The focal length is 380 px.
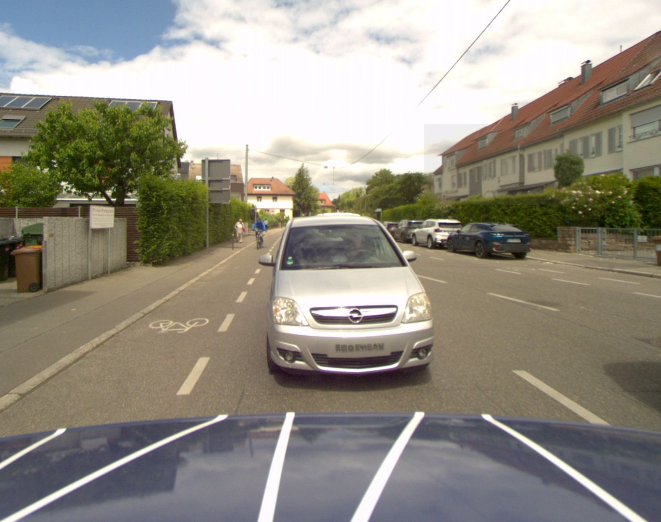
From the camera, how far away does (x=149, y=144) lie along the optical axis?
11854 millimetres

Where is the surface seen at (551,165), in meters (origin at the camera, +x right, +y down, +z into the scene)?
(16.57, -7.41, 30.48)

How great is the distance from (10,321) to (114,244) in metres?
4.99

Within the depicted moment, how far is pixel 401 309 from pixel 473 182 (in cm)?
4483

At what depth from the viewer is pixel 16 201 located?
15949mm

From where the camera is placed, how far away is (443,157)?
7802 centimetres

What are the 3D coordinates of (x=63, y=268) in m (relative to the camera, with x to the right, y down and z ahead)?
(-6.23, 0.19, 8.32)

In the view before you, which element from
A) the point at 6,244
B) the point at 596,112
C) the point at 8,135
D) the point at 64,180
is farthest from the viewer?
the point at 596,112

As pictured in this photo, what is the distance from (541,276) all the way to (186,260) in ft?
40.2

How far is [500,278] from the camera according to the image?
37.3 ft

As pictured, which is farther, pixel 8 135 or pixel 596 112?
pixel 596 112

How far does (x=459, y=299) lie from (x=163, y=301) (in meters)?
6.18

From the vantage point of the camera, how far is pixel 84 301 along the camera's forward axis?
25.1 ft

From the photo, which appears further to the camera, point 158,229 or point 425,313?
point 158,229

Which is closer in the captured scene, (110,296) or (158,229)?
(110,296)

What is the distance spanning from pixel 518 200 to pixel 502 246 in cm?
581

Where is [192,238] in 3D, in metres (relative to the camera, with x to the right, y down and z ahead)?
(-5.61, -0.91, 14.77)

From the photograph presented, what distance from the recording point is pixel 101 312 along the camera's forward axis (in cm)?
686

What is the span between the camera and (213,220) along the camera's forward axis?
66.0 feet

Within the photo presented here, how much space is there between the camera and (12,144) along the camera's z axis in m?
20.6

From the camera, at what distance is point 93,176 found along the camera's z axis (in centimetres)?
1143

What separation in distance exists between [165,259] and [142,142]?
3.95 metres

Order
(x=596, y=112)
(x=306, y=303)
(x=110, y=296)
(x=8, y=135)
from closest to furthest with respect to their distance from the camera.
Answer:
(x=306, y=303)
(x=110, y=296)
(x=8, y=135)
(x=596, y=112)
